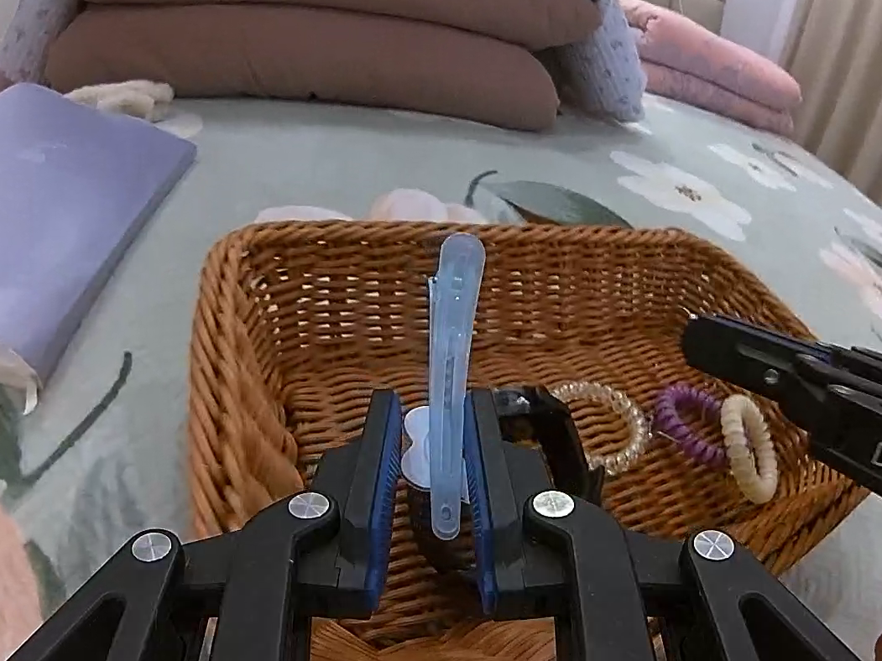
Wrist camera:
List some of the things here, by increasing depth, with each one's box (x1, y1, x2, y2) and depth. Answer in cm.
- purple coiled hair tie: [654, 383, 728, 469]; 20.7 cm
- brown folded quilt: [45, 4, 558, 131]; 48.5 cm
- pink folded blanket: [643, 62, 794, 138]; 117.5 cm

